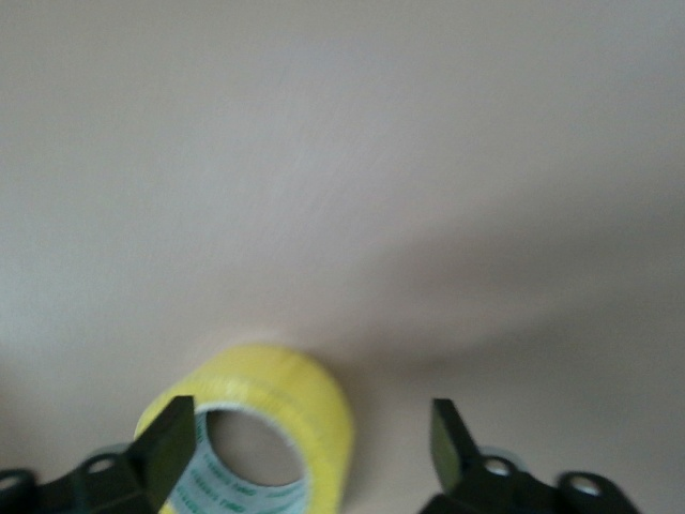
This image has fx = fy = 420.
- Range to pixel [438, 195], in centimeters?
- 22.6 cm
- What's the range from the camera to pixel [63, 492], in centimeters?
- 10.2 cm
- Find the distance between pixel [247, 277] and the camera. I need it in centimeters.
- 25.2 cm
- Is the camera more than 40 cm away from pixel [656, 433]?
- no
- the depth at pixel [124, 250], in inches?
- 10.5 in
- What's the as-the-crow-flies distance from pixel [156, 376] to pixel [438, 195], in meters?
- 0.212 m
